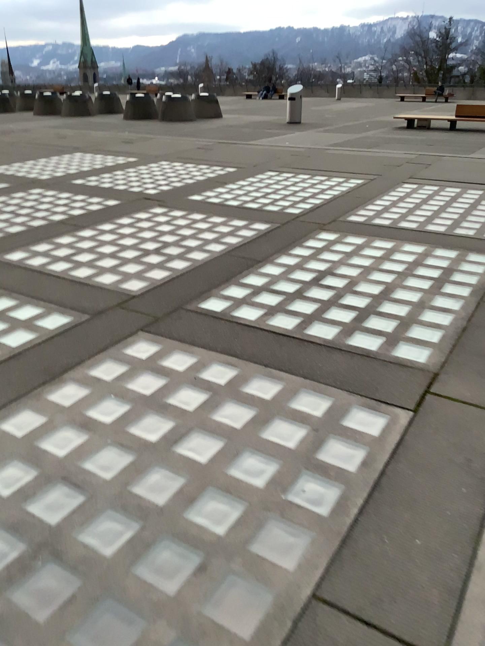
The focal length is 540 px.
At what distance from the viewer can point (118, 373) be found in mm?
2838

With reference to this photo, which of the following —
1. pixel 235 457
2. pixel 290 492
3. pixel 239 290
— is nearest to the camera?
pixel 290 492

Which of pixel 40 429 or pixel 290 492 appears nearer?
pixel 290 492

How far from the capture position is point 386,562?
5.67 feet

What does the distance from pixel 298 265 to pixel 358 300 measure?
2.54ft

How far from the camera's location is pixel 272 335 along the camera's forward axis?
3217 mm

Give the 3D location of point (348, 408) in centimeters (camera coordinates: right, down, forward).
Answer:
(51, 44, 254)

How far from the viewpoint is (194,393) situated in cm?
266

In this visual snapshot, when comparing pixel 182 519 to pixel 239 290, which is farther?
pixel 239 290

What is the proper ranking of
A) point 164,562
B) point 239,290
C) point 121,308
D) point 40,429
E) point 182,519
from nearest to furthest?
point 164,562, point 182,519, point 40,429, point 121,308, point 239,290

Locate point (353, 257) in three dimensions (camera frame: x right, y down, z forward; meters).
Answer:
(0.93, -0.49, 4.45)

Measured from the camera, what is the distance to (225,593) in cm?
163

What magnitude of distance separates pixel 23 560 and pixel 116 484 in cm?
42

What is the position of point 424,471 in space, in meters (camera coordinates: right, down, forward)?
(0.73, 0.62, 2.12)

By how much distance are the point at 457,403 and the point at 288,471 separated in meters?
0.96

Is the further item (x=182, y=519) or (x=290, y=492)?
(x=290, y=492)

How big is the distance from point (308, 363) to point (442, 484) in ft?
3.37

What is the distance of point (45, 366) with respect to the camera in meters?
2.91

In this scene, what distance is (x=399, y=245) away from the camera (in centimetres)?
469

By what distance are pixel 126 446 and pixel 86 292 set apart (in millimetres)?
1828

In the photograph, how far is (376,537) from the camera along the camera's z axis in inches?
71.9

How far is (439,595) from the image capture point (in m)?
1.61

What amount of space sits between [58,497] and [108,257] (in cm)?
278
